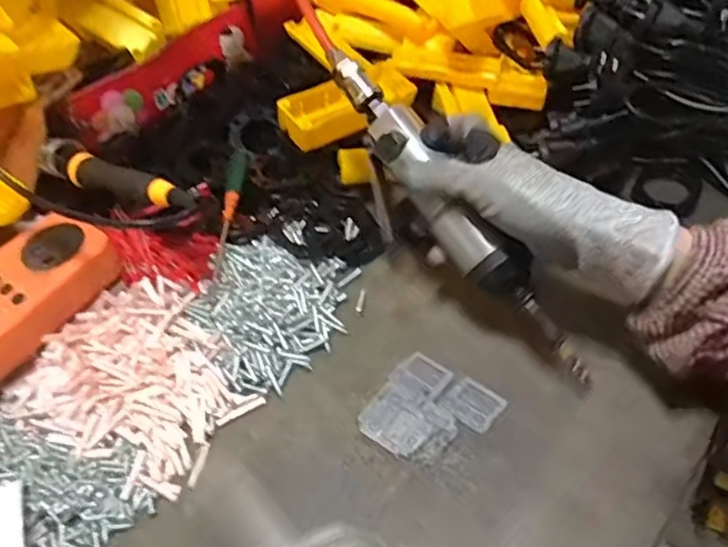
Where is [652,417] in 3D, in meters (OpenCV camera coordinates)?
(0.178, 0.089, 0.392)

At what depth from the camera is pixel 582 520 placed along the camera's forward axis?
355 mm

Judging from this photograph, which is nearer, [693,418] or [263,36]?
[693,418]

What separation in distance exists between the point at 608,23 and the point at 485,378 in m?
0.297

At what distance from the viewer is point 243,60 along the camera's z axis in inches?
23.66

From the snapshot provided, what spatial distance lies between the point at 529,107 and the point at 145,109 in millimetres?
331

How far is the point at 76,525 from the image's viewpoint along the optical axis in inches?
14.37

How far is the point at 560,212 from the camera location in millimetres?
355

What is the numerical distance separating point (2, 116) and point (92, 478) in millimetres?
285

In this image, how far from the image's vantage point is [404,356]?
0.432 m

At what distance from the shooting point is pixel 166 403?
1.329 feet

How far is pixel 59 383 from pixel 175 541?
0.126 m

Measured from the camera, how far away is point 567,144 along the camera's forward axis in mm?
521

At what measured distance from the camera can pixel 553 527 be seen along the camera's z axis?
13.94 inches

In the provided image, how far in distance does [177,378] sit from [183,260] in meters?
0.090

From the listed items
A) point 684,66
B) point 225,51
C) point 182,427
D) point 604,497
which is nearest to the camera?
point 604,497

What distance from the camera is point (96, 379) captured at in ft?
1.338

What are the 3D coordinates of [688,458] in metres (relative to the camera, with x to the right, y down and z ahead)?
(0.189, 0.108, 0.371)

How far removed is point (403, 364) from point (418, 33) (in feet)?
1.072

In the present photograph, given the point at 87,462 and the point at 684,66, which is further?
the point at 684,66

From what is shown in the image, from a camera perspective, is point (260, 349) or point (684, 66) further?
point (684, 66)

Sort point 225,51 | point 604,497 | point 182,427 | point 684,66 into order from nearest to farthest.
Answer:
point 604,497 → point 182,427 → point 684,66 → point 225,51

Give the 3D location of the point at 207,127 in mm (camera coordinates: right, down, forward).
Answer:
(-136, -126, 551)
